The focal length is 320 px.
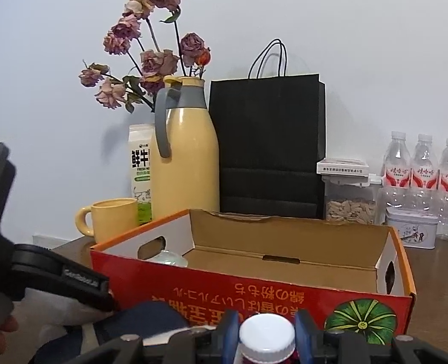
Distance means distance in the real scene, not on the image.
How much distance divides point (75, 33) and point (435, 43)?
114.5cm

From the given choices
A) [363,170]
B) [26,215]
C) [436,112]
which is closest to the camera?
[363,170]

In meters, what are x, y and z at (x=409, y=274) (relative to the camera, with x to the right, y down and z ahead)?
(0.158, 0.075, 0.228)

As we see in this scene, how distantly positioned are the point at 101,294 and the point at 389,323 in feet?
0.74

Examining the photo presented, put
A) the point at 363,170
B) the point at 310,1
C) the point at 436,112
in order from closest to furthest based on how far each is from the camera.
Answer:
the point at 363,170 → the point at 436,112 → the point at 310,1

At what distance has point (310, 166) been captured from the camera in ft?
1.98

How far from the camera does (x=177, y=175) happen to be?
573 mm

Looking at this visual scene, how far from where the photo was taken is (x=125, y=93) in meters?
0.70

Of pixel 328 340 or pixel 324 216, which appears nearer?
pixel 328 340

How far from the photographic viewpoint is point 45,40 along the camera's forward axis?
1090 millimetres

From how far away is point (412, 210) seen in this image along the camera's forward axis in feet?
1.82

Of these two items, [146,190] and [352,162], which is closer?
[352,162]

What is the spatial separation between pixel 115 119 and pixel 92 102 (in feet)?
0.45

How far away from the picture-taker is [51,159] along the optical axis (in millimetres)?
1120

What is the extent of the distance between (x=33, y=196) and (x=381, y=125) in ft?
4.30

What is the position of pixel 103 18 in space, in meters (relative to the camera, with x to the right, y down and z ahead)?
(-0.427, -0.582, 0.946)

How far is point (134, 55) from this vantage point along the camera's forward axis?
898 mm

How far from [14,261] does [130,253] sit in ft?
0.70

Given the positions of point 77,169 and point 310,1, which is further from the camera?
point 77,169

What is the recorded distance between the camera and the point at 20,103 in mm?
1199

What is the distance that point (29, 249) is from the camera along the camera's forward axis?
18.6 cm

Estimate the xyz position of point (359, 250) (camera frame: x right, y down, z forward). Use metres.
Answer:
(0.192, 0.094, 0.414)

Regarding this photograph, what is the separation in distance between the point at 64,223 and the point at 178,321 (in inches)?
41.83
